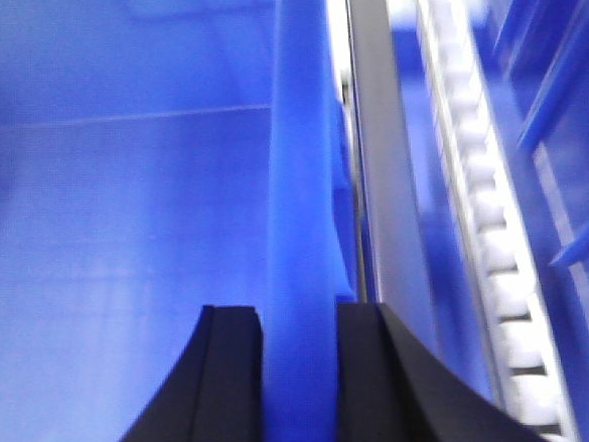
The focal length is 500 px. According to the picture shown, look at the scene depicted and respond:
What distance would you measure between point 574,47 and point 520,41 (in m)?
0.121

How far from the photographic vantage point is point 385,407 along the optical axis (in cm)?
8.2

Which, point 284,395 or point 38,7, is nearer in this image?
point 284,395

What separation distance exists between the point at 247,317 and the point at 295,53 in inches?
2.57

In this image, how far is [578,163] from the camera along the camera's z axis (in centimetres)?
32.2

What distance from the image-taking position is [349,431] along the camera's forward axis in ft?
0.253

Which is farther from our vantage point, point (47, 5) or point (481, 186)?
point (481, 186)

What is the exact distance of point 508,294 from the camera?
342mm

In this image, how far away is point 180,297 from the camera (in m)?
0.279

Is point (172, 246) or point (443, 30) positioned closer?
point (172, 246)

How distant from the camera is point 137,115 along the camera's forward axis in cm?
33.3

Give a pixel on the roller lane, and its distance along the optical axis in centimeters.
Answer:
[482,208], 37.7 centimeters

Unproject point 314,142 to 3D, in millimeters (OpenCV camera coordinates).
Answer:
(5, -18, 114)

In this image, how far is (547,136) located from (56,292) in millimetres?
348

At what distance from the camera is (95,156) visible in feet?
1.076

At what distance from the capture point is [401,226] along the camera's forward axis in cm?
31.2

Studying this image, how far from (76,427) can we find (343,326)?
22.0 cm

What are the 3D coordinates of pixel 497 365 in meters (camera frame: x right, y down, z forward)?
(0.127, 0.091, 0.319)
